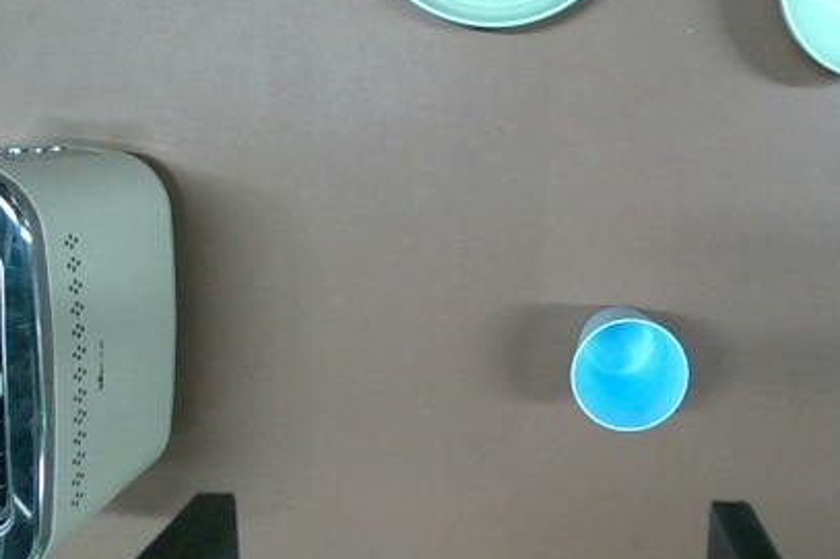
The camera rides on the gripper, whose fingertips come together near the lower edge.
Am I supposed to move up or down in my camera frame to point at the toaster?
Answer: Up.
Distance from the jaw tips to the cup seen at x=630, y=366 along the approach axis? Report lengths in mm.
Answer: About 424 mm.
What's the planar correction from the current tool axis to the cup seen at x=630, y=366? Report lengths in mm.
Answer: Right by 88 mm and down by 67 mm.
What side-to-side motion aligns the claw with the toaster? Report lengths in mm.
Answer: Left by 268 mm.
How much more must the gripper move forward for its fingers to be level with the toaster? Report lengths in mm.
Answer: About 272 mm.
